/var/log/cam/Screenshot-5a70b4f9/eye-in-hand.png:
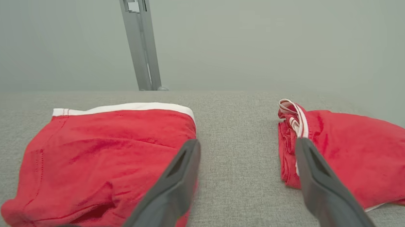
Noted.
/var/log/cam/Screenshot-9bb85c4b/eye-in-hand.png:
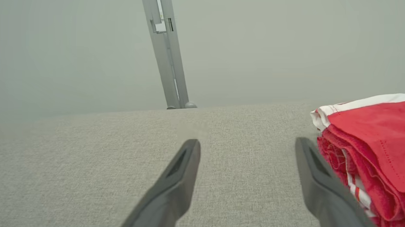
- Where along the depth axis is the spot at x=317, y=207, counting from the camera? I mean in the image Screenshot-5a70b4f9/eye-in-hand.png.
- 0.076 metres.
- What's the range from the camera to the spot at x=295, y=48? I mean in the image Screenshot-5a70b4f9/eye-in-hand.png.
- 0.710 metres.
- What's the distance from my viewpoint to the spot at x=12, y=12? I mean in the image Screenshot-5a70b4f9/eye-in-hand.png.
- 0.734 metres.
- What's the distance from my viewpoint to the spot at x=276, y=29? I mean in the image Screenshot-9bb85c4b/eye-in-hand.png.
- 0.670 metres.
